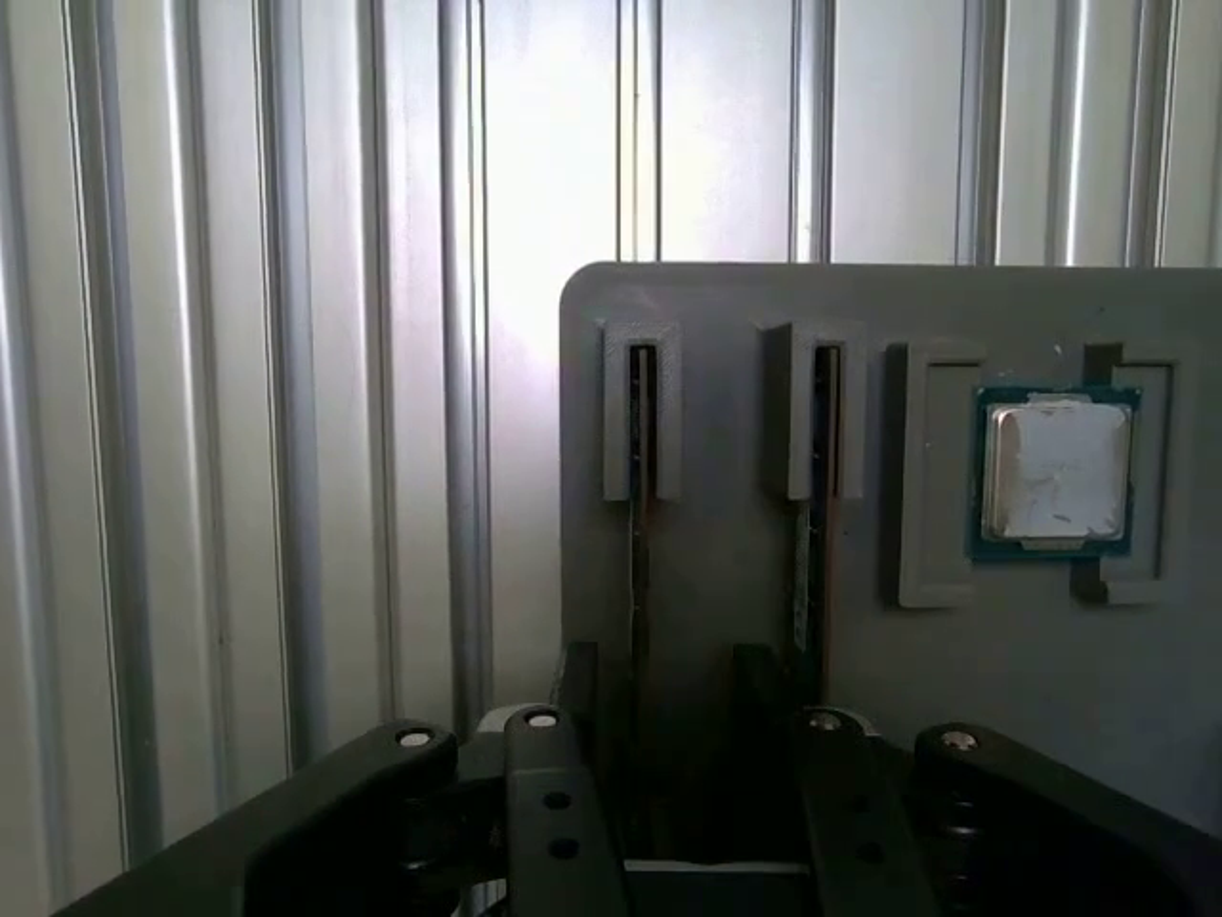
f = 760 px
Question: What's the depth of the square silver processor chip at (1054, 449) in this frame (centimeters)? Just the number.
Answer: 15.8

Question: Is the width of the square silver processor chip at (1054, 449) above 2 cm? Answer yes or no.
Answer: Yes.

